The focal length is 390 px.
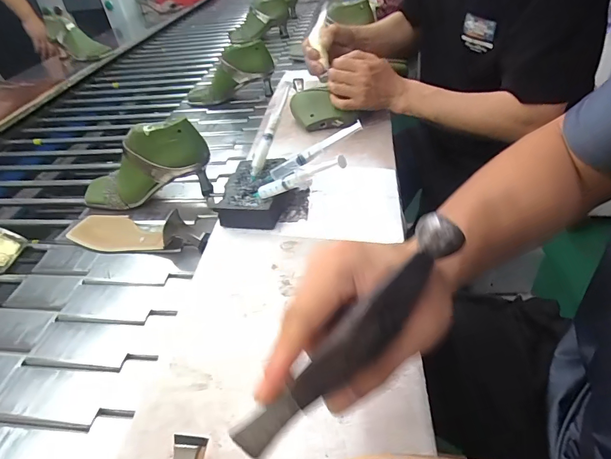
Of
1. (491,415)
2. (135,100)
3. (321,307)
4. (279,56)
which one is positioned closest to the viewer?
(321,307)

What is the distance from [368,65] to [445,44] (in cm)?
21.4

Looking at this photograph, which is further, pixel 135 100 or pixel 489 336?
pixel 135 100

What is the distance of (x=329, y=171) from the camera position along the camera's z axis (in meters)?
0.603

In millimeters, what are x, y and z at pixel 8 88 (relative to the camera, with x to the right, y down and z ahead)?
(-885, -419, 1149)

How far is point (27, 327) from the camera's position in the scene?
1.618 ft

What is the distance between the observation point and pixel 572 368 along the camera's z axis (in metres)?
0.400

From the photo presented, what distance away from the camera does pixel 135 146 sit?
625 millimetres

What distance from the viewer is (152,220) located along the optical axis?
2.141 ft

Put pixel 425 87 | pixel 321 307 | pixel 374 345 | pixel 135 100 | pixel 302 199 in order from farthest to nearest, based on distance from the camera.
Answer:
pixel 135 100, pixel 425 87, pixel 302 199, pixel 321 307, pixel 374 345

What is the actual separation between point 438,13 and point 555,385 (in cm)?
74.2

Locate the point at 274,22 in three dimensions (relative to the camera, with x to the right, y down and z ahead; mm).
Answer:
(-116, -782, 1460)

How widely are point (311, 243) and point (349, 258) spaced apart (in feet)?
0.869

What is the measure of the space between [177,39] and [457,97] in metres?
1.513

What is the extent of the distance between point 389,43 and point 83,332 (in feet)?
2.698

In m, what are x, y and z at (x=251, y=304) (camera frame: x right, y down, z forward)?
(-0.059, 0.081, 0.419)

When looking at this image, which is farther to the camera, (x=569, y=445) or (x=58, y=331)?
(x=58, y=331)

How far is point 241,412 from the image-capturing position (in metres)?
0.328

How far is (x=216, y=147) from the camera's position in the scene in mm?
837

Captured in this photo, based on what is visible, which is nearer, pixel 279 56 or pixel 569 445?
pixel 569 445

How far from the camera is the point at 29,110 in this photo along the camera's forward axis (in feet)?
3.537

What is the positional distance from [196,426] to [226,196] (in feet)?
0.936

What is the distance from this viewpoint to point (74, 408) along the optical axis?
1.328 ft
